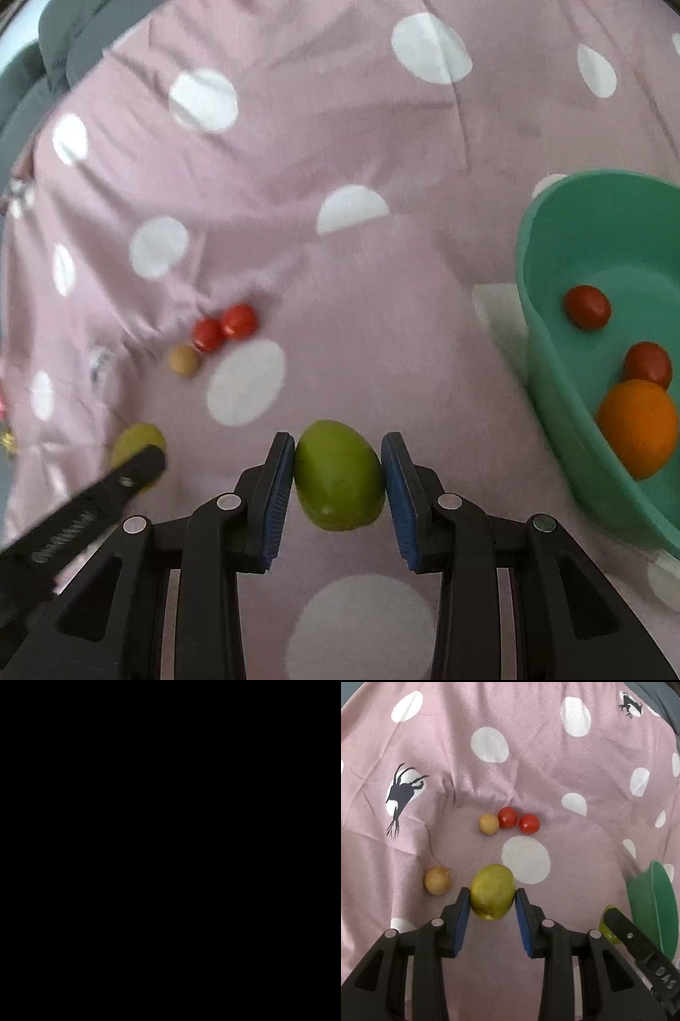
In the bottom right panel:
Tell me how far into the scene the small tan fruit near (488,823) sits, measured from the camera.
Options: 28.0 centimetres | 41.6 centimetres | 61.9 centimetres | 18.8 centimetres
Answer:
18.8 centimetres
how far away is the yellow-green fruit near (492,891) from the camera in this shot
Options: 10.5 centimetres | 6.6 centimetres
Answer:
10.5 centimetres
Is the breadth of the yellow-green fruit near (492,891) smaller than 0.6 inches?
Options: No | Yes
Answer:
No
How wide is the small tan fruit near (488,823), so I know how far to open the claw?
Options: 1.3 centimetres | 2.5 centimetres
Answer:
2.5 centimetres
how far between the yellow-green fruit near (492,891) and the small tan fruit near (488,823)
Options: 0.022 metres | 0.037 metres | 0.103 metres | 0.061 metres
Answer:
0.103 metres
